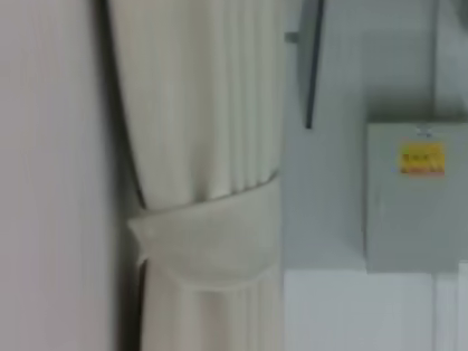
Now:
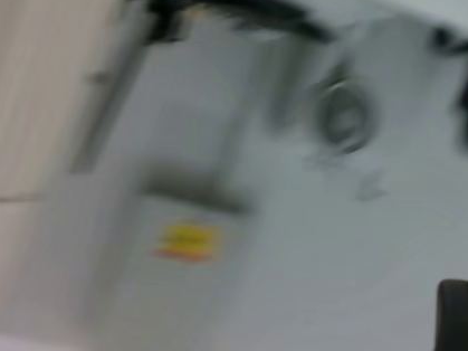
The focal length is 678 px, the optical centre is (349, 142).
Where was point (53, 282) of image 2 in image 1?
[316, 223]
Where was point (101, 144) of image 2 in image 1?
[321, 94]
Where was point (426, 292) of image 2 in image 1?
out of view
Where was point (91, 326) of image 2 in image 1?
[358, 255]
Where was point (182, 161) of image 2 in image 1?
[396, 90]
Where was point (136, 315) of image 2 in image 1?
[394, 238]
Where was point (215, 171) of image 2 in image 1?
[429, 92]
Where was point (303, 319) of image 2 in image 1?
out of view
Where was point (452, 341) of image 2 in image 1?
on the gripper
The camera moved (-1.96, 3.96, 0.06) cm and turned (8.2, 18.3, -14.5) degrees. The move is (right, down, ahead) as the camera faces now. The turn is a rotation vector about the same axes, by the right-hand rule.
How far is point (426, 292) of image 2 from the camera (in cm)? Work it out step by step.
In image 1: out of view, so can't triangulate
Depth ≈ 266.2 cm
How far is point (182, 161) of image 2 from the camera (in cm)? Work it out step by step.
In image 1: (396, 90)
Lens distortion: small
Corrected for the turn = (396, 90) rotated by (-8.2, -18.3, 14.5) degrees = (177, 173)
Disparity in y = 173 - 161 = 12 px
Pixels from centre = 173 - 142 = 31 px
Depth = (focal length * move down - pixels from centre * move ahead) / disparity = (678 * 3.96 - 31 * 0.06) / 12 = (2684.88 - 1.86) / 12 = 2683.02 / 12 = 223.6 cm
